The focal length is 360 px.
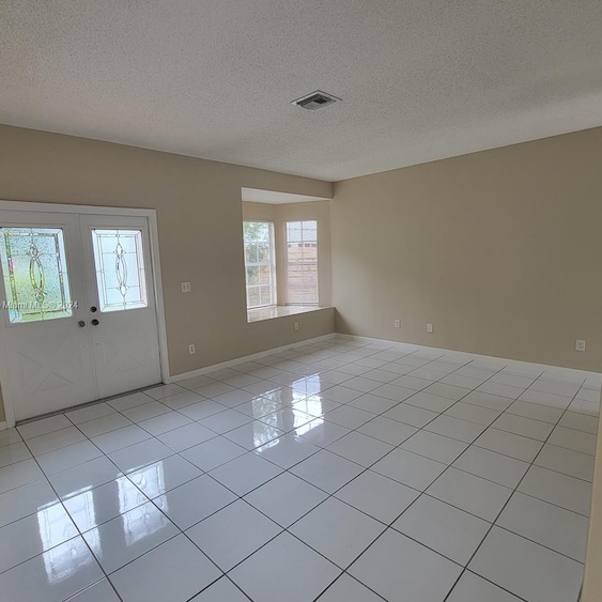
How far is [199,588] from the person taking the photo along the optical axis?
5.24 ft

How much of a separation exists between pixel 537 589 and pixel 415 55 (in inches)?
113

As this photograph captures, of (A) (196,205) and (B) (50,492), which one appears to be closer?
(B) (50,492)

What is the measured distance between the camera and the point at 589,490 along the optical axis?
7.46 feet

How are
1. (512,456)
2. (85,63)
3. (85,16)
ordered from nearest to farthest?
(85,16), (85,63), (512,456)

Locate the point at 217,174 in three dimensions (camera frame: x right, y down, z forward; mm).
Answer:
(-1077, -1615, 4618)

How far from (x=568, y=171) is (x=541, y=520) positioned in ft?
12.0

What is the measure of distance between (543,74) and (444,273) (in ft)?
9.13

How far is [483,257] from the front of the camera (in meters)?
4.76

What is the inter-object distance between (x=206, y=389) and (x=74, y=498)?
190 centimetres

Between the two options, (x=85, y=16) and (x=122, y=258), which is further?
(x=122, y=258)

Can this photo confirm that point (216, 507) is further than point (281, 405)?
No

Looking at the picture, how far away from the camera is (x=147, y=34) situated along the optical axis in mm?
1936

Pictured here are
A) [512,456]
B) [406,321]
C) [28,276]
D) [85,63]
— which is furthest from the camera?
[406,321]

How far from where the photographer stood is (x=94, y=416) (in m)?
3.38

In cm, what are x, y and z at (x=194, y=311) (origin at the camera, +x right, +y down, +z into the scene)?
(-134, 14, 447)

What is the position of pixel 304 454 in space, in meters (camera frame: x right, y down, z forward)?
(0.02, 1.14, 2.68)

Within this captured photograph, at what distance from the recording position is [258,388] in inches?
160

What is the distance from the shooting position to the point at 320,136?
3750mm

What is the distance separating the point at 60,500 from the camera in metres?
2.19

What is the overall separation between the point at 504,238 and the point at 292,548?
4243mm

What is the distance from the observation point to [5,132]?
3.00m

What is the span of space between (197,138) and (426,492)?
367 centimetres
